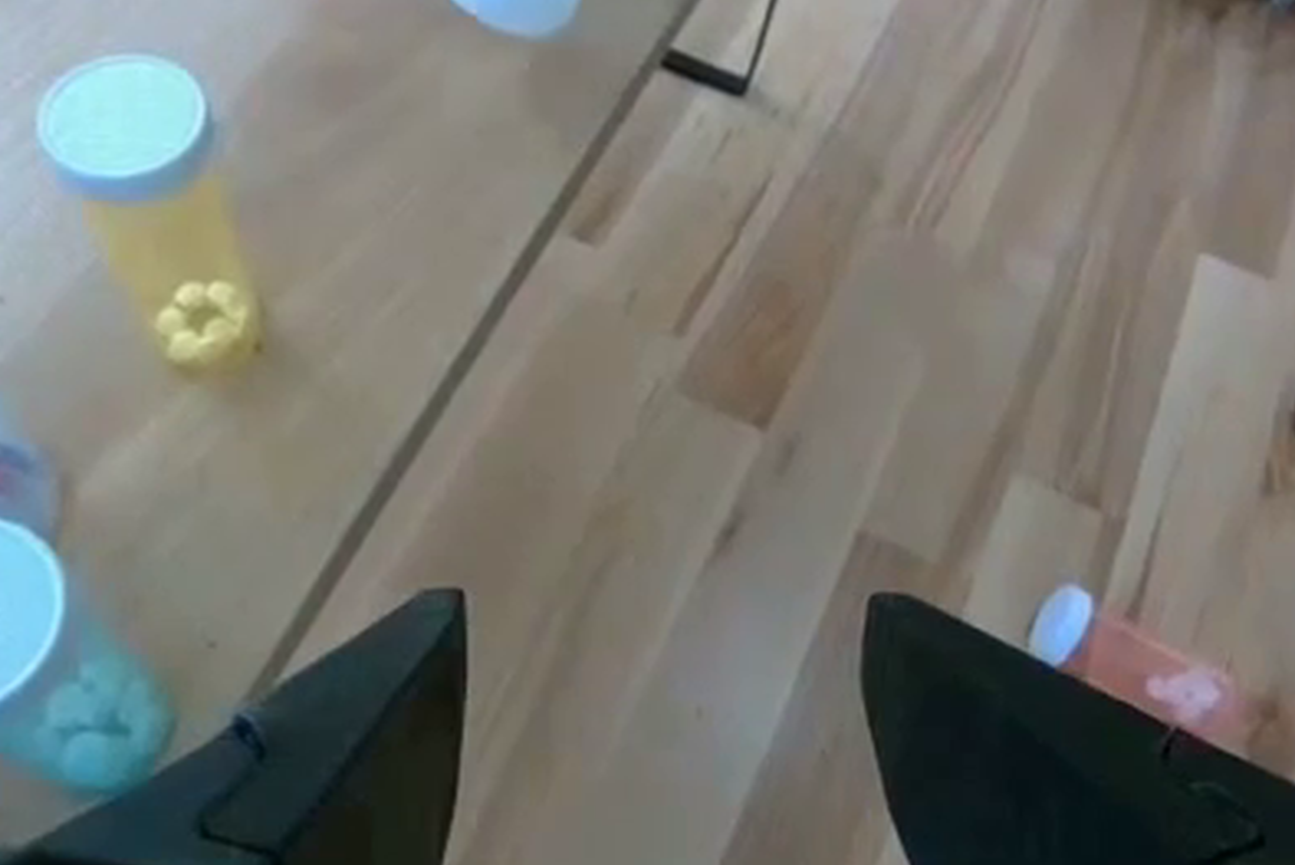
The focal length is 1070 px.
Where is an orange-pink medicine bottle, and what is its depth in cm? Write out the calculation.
Pixel: (1089, 642)
Edges: (1037, 612), (1249, 724)
Size in the image = √((1249 - 1037)² + (724 - 612)²) = 240 px
Physical size ≈ 8.2 cm
Depth = focal length · physical size / size in the image = 1070 · 8.2 / 240 = 36.6 cm
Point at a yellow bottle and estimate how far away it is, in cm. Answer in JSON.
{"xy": [126, 126], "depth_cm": 16.8}
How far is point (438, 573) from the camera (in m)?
0.36
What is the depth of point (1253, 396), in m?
0.42
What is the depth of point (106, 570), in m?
0.20
